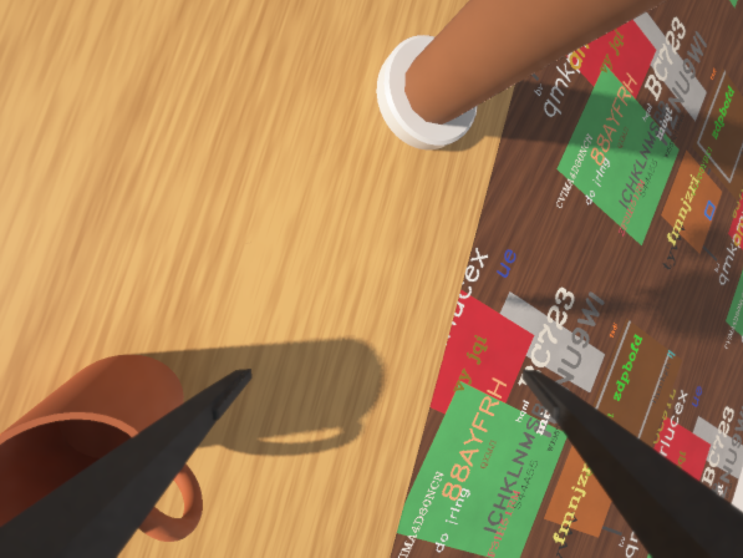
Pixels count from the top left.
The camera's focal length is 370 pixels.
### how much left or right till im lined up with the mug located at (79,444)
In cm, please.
left 19.5 cm

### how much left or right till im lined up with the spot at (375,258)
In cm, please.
left 1.2 cm

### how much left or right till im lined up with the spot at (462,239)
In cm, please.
right 6.9 cm

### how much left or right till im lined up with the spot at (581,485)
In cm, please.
right 22.1 cm

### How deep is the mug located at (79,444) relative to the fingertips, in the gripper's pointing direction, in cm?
8.1 cm

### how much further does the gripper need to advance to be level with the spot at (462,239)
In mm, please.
209 mm

